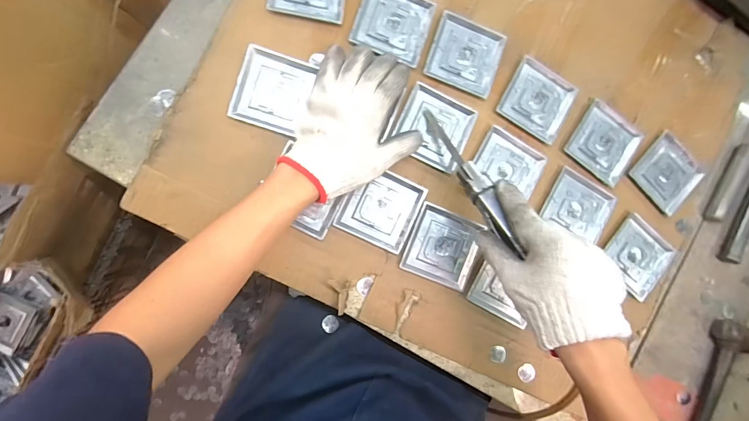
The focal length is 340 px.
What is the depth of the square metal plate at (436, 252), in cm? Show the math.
Edges: (455, 214), (430, 280)
Physical size ≈ 9.0 cm
Size in the image = √((455 - 430)² + (280 - 214)²) = 71 px
Distance = focal length × physical size / size in the image = 340 × 9.0 / 71 = 43.1 cm
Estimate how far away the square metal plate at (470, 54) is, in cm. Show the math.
Edges: (431, 44), (497, 70)
Physical size ≈ 9.2 cm
Size in the image = √((497 - 431)² + (70 - 44)²) = 71 px
Distance = focal length × physical size / size in the image = 340 × 9.2 / 71 = 44.1 cm
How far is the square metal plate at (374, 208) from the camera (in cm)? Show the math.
Edges: (395, 173), (364, 241)
Physical size ≈ 9.3 cm
Size in the image = √((395 - 364)² + (241 - 173)²) = 75 px
Distance = focal length × physical size / size in the image = 340 × 9.3 / 75 = 42.2 cm
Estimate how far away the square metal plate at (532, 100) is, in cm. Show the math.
Edges: (509, 83), (566, 117)
Physical size ≈ 8.9 cm
Size in the image = √((566 - 509)² + (117 - 83)²) = 66 px
Distance = focal length × physical size / size in the image = 340 × 8.9 / 66 = 45.8 cm
